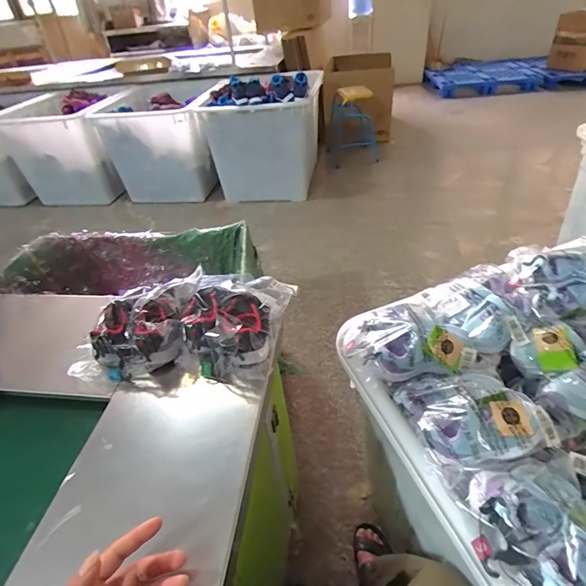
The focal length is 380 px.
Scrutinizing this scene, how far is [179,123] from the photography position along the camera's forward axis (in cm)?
237.6

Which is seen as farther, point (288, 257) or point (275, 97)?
point (275, 97)

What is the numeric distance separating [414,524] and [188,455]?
1.646 ft

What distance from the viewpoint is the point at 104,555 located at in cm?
37.5

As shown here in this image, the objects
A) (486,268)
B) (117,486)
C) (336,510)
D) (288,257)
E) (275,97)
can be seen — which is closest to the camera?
(117,486)

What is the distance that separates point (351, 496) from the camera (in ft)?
3.68

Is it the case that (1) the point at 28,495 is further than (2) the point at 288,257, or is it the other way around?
(2) the point at 288,257

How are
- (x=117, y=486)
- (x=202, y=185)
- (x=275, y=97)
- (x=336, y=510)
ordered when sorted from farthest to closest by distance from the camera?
(x=202, y=185), (x=275, y=97), (x=336, y=510), (x=117, y=486)

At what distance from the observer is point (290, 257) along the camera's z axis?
209.8 centimetres

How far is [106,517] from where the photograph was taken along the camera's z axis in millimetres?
465

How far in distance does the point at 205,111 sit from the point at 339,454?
83.19 inches

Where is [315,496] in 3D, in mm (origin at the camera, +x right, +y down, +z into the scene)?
(66, 603, 1123)

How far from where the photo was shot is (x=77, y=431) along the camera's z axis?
576mm

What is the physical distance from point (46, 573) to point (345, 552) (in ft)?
2.72

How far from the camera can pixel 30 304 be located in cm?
81.7

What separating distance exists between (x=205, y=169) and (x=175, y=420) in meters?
2.39

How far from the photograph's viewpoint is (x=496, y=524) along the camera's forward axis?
43.3cm

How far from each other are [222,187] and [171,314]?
229.4cm

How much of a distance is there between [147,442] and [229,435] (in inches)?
4.69

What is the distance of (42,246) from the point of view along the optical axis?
1.14 m

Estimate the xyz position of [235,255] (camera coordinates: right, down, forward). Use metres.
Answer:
(-0.190, -0.122, 1.243)

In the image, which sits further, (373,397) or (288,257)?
(288,257)

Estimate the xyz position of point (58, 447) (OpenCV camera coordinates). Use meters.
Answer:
(-0.350, 0.230, 0.566)
